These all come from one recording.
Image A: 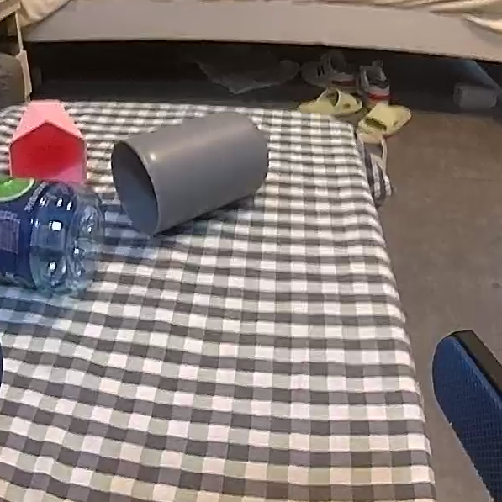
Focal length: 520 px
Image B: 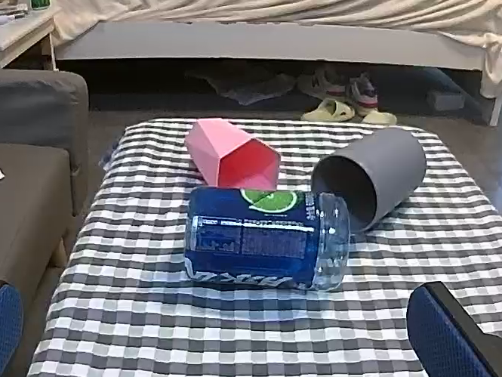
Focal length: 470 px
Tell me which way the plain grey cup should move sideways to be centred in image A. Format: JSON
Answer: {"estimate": "right"}
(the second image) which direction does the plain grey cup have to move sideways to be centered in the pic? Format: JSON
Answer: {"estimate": "left"}
